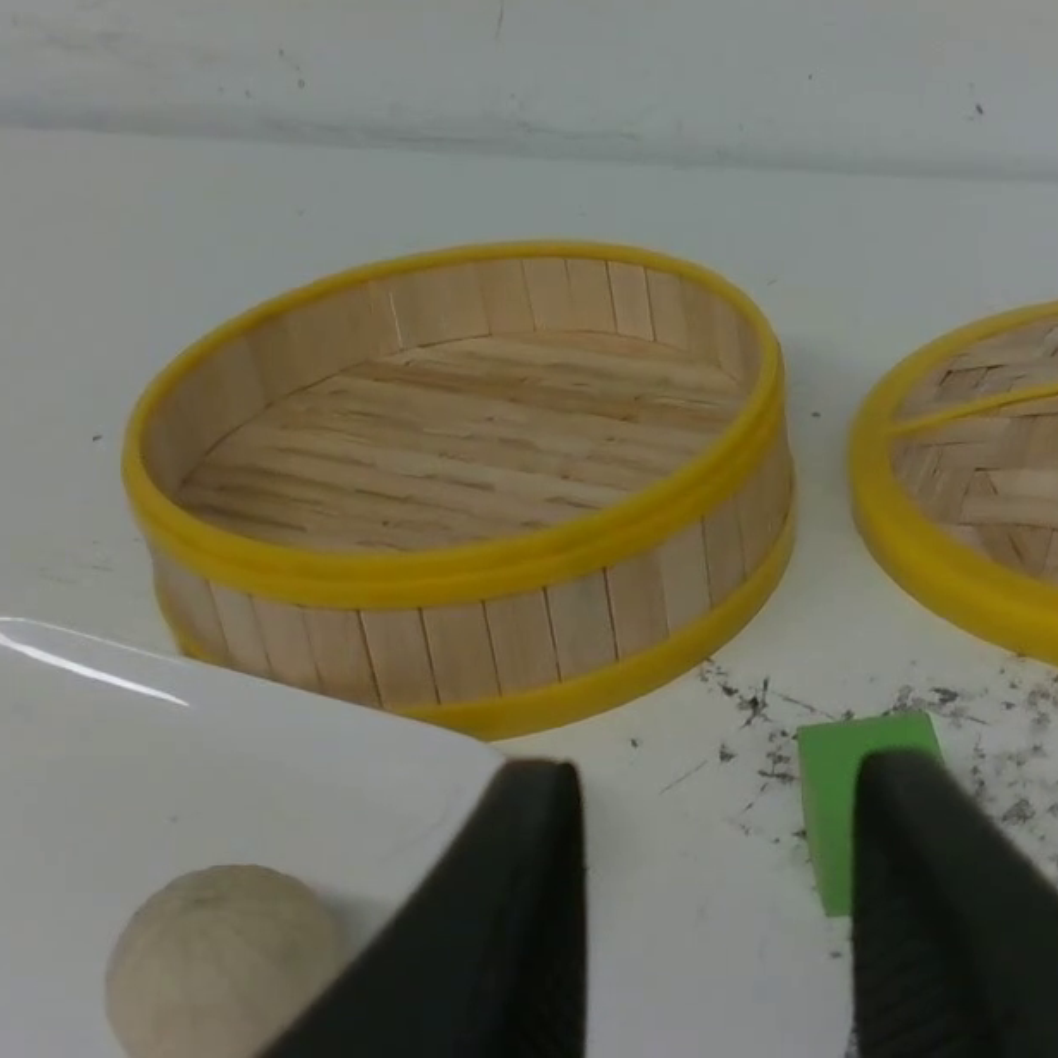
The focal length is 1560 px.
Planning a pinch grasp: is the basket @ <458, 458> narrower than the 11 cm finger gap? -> no
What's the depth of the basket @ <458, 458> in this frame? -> It's 555 mm away.
